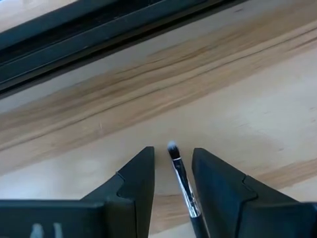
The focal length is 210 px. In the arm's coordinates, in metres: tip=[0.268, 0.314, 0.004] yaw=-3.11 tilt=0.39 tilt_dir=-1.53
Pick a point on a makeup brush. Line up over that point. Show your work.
Makeup brush: at (181, 180)
Spot straight below the gripper: (178, 158)
Gap right in the image ~ 0.002 m
Gap up in the image ~ -0.010 m
Image right, in the arm's axes = (cos(yaw), sin(yaw)) = (cos(-3.11), sin(-3.11)) = (-1.000, -0.032)
Image up, in the arm's axes = (-sin(yaw), cos(yaw)) = (0.032, -1.000)
Move = gap right * image right + gap up * image up = 0.002 * (-1.000, -0.032) + (-0.010) * (0.032, -1.000) = (-0.002, 0.010) m
Goal = tip + move = (0.268, 0.314) + (-0.002, 0.010) = (0.266, 0.324) m
Length of the move = sqrt((-0.002)**2 + 0.010**2) = 0.010 m
Lined up before the move (within 0.02 m)? 0.010 < 0.02, so yes
